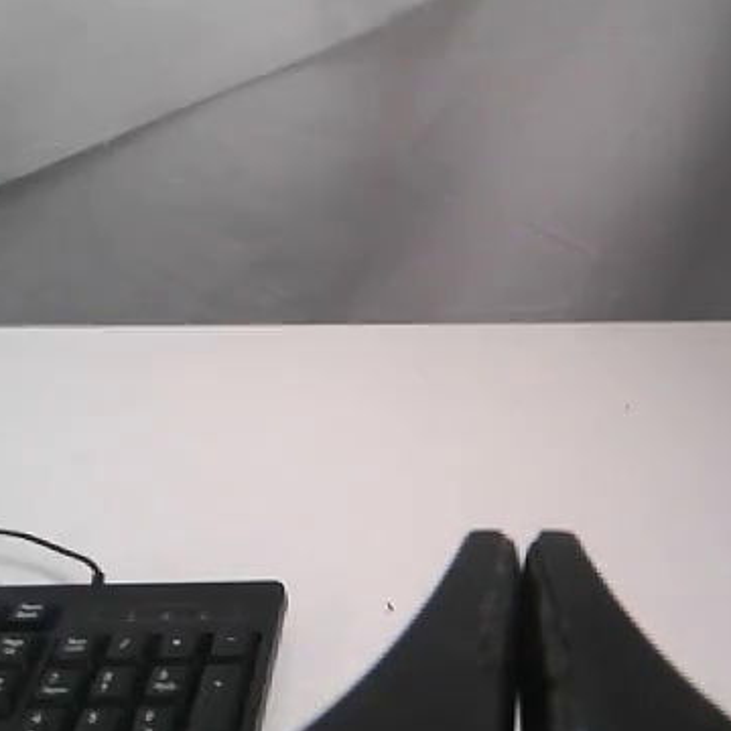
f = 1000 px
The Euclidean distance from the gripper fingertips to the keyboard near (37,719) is 29.9 centimeters.
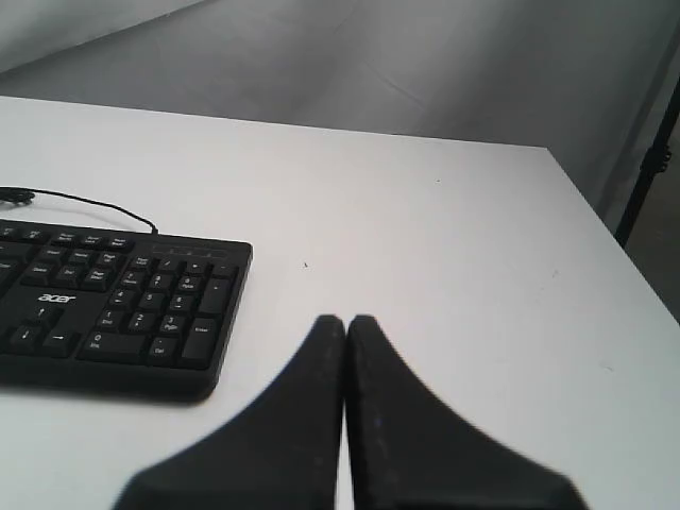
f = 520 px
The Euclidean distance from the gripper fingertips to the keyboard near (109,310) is 26.5 centimeters.
